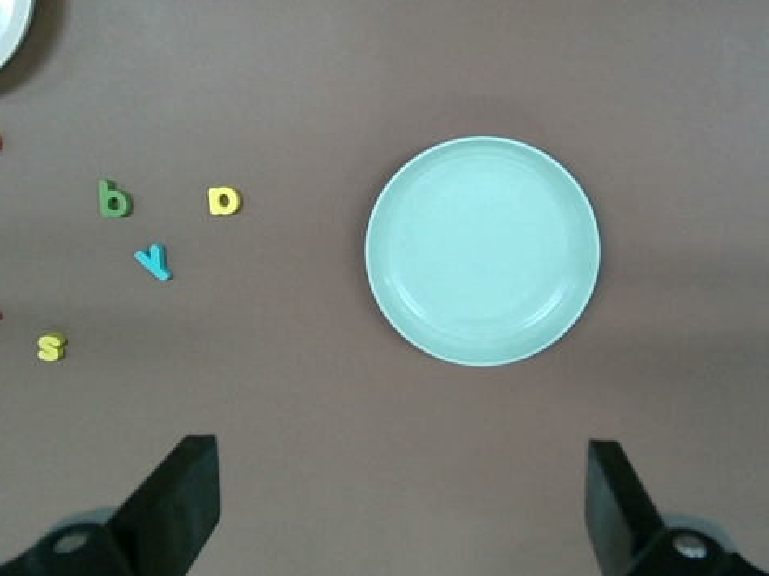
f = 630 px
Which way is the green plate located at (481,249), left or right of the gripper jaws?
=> Right
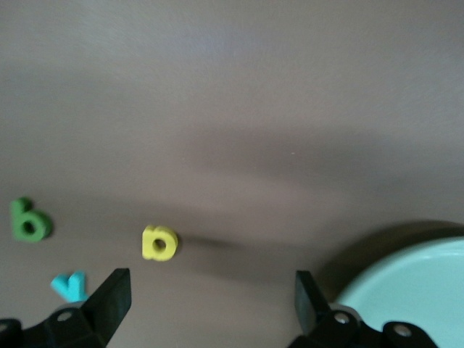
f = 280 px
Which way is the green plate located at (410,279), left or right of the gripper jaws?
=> Right
